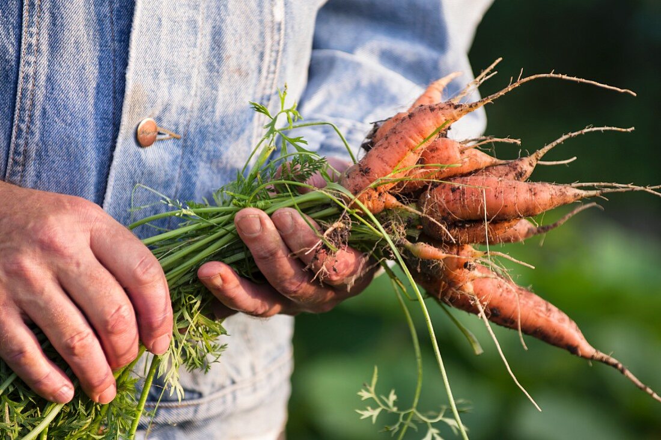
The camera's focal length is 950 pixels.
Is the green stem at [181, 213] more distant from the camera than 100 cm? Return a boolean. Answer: false
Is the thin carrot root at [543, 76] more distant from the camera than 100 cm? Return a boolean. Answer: false
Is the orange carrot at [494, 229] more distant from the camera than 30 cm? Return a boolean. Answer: true
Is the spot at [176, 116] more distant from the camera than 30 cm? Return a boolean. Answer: true
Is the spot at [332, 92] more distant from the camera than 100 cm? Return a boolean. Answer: false
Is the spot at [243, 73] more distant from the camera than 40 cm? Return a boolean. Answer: true
